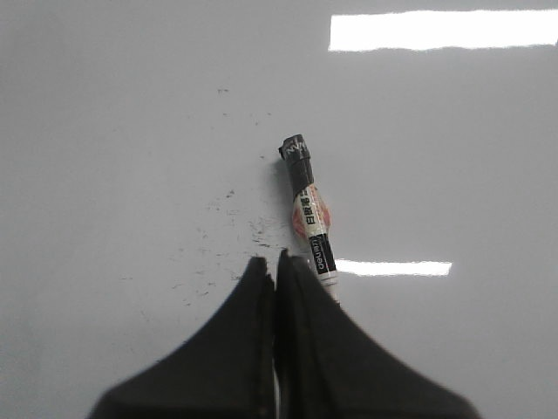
* **measured depth of the spot at (x=427, y=193) (inches):** 14
* **measured depth of the spot at (x=160, y=324) (inches):** 13
* **real distance the spot at (x=427, y=193) to the spot at (x=10, y=30) (inches):** 15
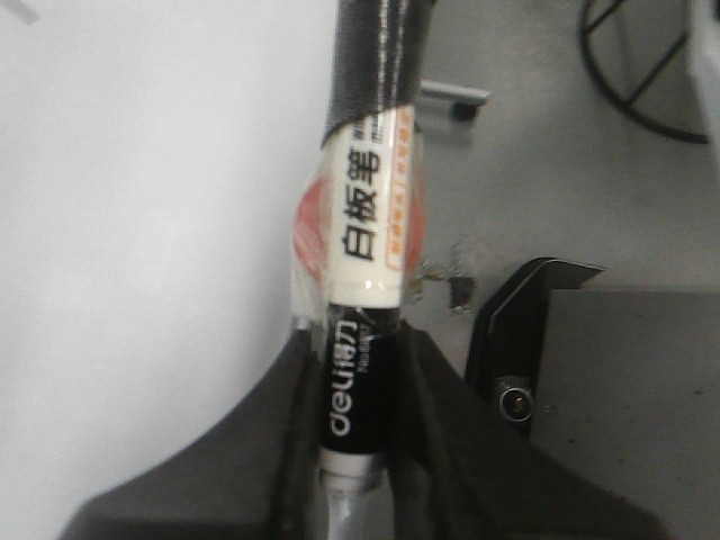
* **measured depth of the spot at (x=363, y=217) (inches):** 4
* **measured depth of the spot at (x=608, y=259) (inches):** 42
* **real distance the spot at (x=363, y=217) to the spot at (x=473, y=287) (inches):** 38
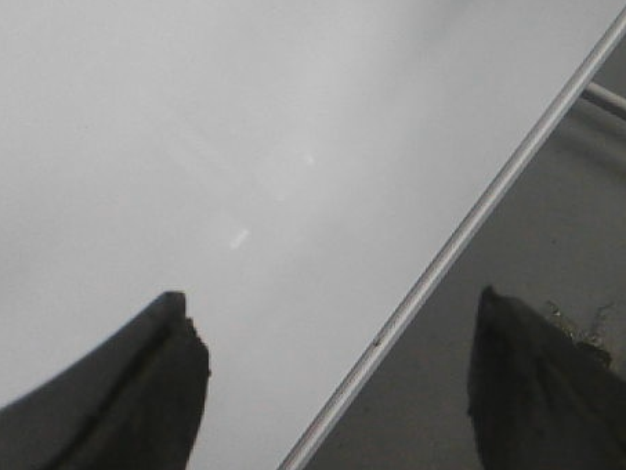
* **measured depth of the spot at (x=210, y=234) (inches):** 14
* **measured depth of the spot at (x=195, y=389) (inches):** 5
* **real distance the spot at (x=40, y=416) to the spot at (x=307, y=147) (inches):** 12
